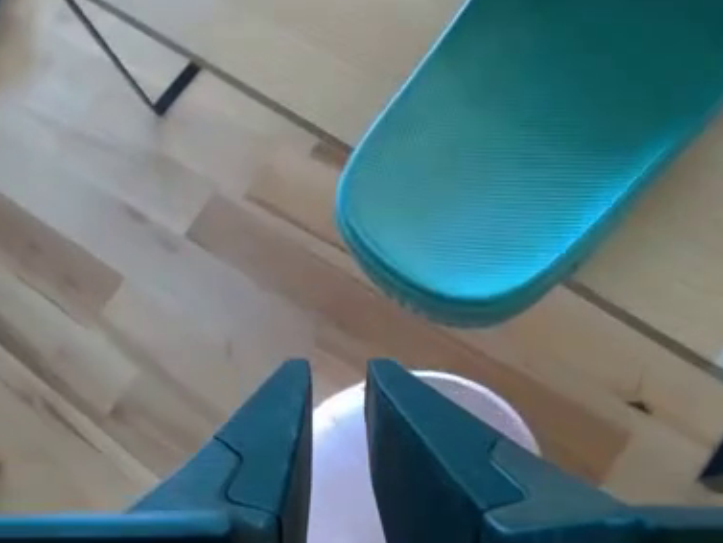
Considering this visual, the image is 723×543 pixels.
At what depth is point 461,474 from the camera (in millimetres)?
67

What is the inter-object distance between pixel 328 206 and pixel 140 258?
134 millimetres

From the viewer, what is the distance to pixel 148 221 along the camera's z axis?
1.386ft

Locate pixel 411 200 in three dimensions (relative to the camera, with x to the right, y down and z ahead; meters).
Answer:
(0.016, -0.023, 0.209)

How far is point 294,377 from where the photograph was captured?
95 millimetres

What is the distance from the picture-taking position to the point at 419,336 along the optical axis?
1.218 ft

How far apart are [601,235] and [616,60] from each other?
0.061 m

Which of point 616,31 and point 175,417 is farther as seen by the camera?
point 175,417

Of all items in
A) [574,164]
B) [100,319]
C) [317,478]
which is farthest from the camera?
[100,319]

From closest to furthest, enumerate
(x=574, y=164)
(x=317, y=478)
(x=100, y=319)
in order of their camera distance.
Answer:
(x=574, y=164) < (x=317, y=478) < (x=100, y=319)

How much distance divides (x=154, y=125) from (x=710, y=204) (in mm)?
365

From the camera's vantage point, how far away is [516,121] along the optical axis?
0.697ft

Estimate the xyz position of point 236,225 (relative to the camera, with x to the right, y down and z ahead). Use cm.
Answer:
(-8.4, -3.1, 41.2)

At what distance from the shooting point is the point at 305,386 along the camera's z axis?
0.299 ft

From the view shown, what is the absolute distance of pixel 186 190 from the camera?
0.426 metres

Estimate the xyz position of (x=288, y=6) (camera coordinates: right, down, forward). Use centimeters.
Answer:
(-3.3, -11.9, 27.7)

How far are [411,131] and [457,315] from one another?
0.214ft

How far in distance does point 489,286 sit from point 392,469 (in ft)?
0.371

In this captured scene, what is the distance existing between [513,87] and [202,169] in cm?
27.0

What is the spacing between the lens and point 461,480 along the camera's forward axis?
6.6 centimetres

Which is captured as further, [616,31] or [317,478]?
[317,478]

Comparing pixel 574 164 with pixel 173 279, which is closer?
pixel 574 164

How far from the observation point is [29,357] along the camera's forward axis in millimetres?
400
